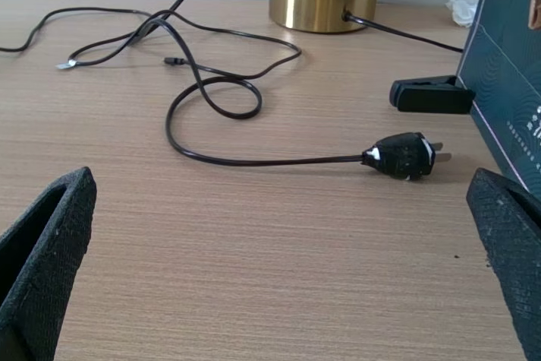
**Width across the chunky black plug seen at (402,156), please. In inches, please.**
Close to 1.1 inches.

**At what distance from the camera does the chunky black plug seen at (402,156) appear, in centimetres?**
I'd estimate 29.7 centimetres.

